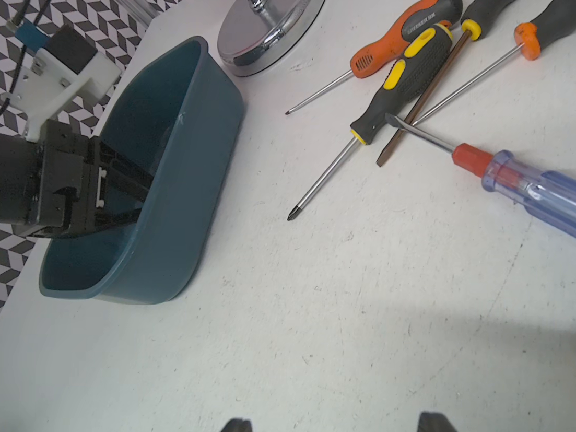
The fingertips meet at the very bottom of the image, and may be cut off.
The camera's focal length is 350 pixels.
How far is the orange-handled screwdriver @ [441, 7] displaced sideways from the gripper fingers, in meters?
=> 0.081 m right
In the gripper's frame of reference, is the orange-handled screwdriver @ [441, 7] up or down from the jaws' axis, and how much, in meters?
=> 0.105 m up
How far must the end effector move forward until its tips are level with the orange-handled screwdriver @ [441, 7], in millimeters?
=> roughly 195 mm
